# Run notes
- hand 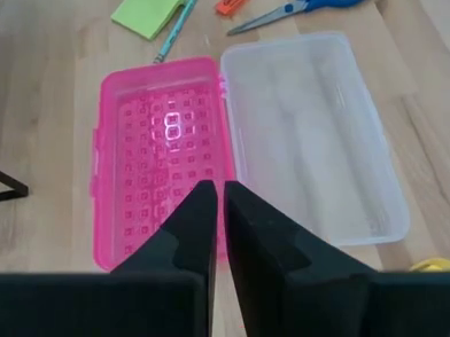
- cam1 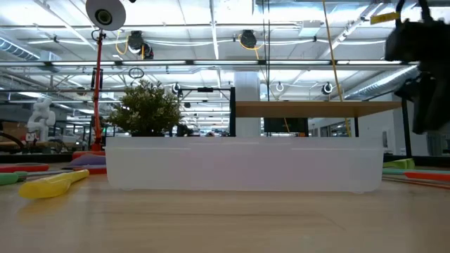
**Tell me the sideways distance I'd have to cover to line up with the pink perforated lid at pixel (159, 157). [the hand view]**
Left 40 mm.

